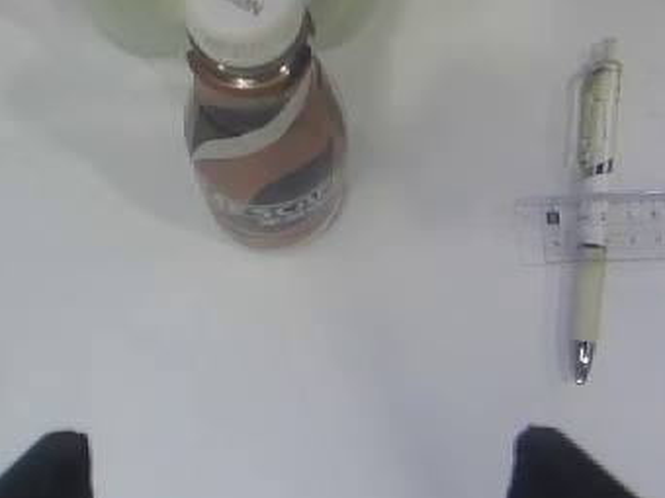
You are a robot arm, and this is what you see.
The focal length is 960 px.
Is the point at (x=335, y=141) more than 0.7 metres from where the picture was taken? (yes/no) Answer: No.
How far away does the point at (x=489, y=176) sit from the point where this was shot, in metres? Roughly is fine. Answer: 0.41 metres.
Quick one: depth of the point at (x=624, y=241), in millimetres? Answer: 397 millimetres.
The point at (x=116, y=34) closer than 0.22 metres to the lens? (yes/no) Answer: No.
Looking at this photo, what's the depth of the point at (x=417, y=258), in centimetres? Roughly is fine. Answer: 40 centimetres.
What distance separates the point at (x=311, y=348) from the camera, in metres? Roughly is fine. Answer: 0.39 metres.
